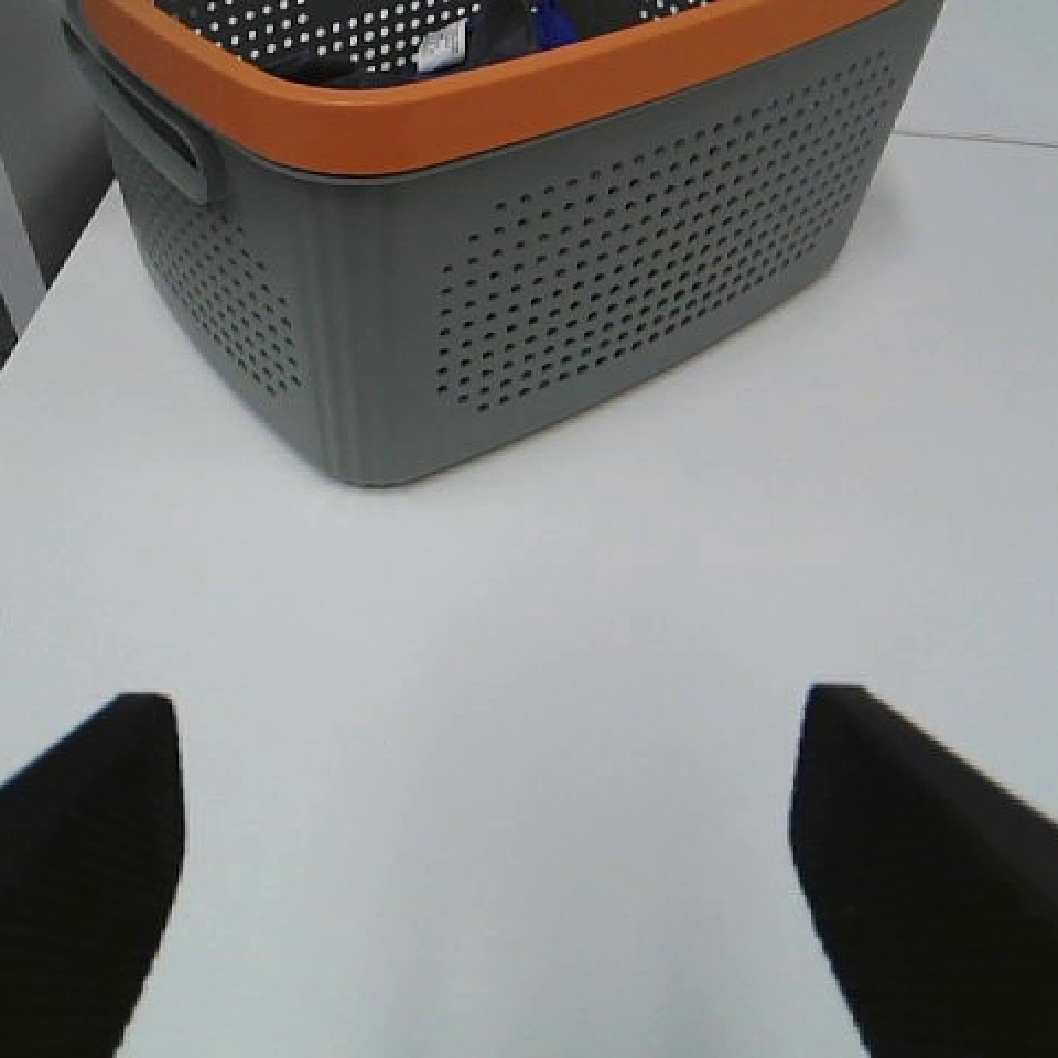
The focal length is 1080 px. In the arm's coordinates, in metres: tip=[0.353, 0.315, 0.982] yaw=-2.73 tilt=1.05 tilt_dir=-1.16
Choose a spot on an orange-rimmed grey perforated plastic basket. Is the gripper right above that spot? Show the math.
Orange-rimmed grey perforated plastic basket: pixel (622, 265)
Going straight down, the gripper lands: below the image
Gap right in the image ~ 0.061 m
Gap up in the image ~ 0.300 m
Image right, in the arm's axes = (cos(yaw), sin(yaw)) = (cos(-2.73), sin(-2.73)) = (-0.916, -0.400)
Image up, in the arm's axes = (-sin(yaw), cos(yaw)) = (0.400, -0.916)
Move = gap right * image right + gap up * image up = 0.061 * (-0.916, -0.400) + 0.300 * (0.400, -0.916) = (0.064, -0.299) m
New position = tip + move = (0.353, 0.315) + (0.064, -0.299) = (0.417, 0.016) m
Length of the move = sqrt(0.064**2 + (-0.299)**2) = 0.306 m
Lined up (within 0.02 m)? 0.306 >= 0.02, so no
